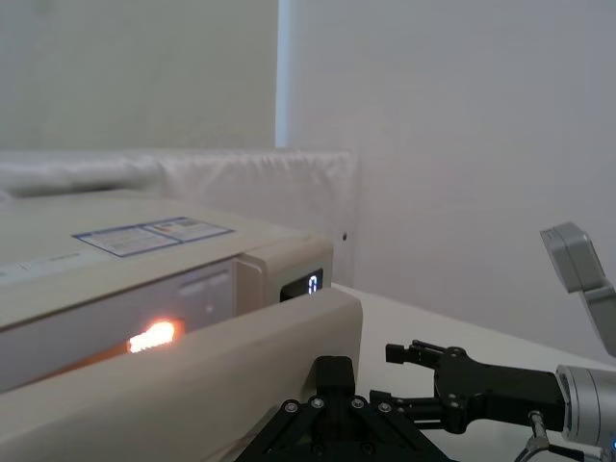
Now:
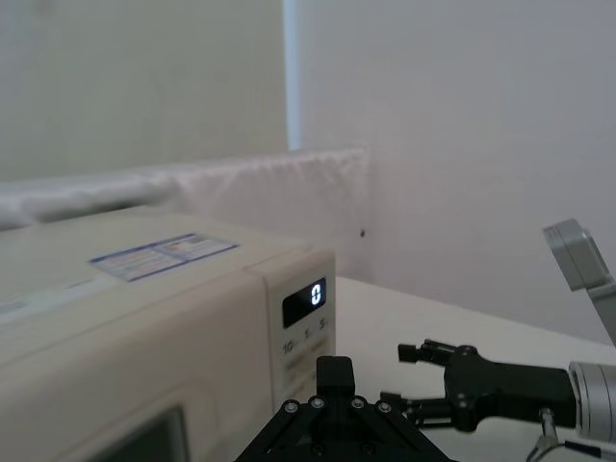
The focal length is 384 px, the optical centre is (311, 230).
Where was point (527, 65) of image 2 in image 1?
[515, 82]
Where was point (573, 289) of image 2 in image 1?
[569, 291]
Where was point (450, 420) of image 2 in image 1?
[440, 420]
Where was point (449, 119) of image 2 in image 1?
[437, 129]
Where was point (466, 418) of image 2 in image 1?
[457, 418]
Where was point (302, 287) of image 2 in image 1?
[300, 276]
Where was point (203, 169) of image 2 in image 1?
[191, 158]
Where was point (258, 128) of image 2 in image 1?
[246, 123]
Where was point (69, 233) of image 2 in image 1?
[49, 209]
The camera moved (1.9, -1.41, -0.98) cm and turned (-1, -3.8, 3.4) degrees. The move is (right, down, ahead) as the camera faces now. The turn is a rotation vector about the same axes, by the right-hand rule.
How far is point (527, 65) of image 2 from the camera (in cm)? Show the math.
Match in image 1: (515, 82)
Lens distortion: small
With the camera's turn undone = (515, 82) rotated by (1, 3.8, -3.4) degrees = (541, 55)
Disparity in x = 541 - 527 = 14 px
Pixels from centre = 541 - 311 = 230 px
Depth = (focal length × move right - pixels from centre × move ahead) / disparity = (384 × 1.9 - 230 × (-0.98)) / 14 = (729.6 - (-225.4)) / 14 = 955 / 14 = 68.2 cm
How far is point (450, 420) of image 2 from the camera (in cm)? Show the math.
Match in image 1: (440, 420)
Lens distortion: small
With the camera's turn undone = (440, 420) rotated by (1, 3.8, -3.4) degrees = (479, 408)
Disparity in x = 479 - 450 = 29 px
Pixels from centre = 479 - 311 = 168 px
Depth = (focal length × move right - pixels from centre × move ahead) / disparity = (384 × 1.9 - 168 × (-0.98)) / 29 = (729.6 - (-164.64)) / 29 = 894.24 / 29 = 30.8 cm
